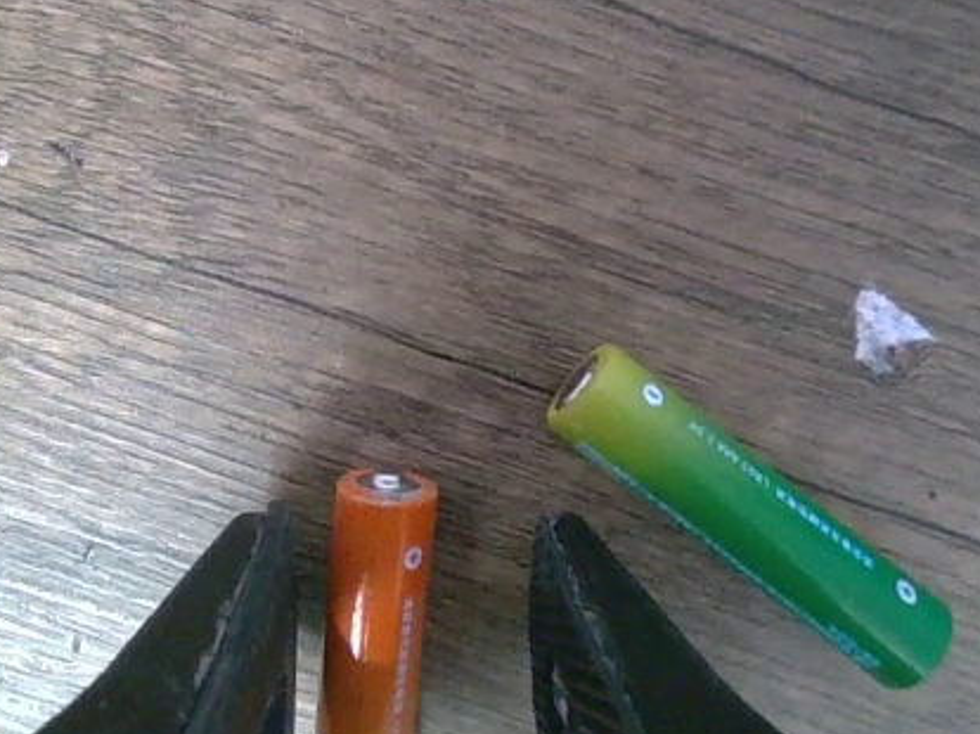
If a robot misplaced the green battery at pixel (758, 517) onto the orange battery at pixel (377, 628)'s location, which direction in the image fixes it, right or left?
right
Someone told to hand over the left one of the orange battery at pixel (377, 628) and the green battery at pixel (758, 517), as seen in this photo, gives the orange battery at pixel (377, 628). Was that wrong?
no
